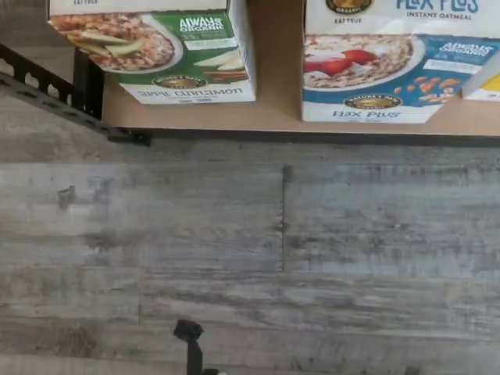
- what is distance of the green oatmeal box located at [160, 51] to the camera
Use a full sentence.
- The camera sees the green oatmeal box located at [160, 51] at a depth of 36.3 centimeters.
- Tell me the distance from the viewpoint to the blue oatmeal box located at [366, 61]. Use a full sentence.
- Along the camera's viewing axis, the blue oatmeal box located at [366, 61] is 33.7 centimeters out.
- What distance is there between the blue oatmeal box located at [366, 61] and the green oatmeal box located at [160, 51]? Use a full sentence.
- The segment joining the blue oatmeal box located at [366, 61] and the green oatmeal box located at [160, 51] has a length of 15.5 centimeters.
